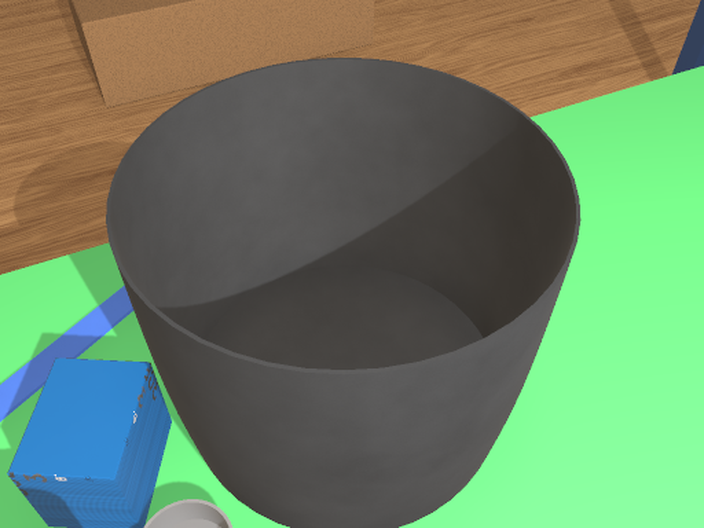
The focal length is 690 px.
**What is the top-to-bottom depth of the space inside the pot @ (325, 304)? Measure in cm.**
Approx. 18.5 cm

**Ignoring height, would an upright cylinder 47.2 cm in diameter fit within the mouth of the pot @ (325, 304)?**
No

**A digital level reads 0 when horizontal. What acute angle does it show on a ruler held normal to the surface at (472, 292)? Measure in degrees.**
Approx. 6 deg

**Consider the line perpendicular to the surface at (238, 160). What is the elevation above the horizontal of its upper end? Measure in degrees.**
Approx. 1 deg

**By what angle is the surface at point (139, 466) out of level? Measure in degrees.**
Approx. 90 deg

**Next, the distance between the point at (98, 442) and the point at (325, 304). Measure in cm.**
Approx. 20.8 cm

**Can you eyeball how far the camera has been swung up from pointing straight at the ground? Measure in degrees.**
Approx. 43 deg

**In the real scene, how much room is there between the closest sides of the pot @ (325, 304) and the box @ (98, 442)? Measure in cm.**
Approx. 0.6 cm

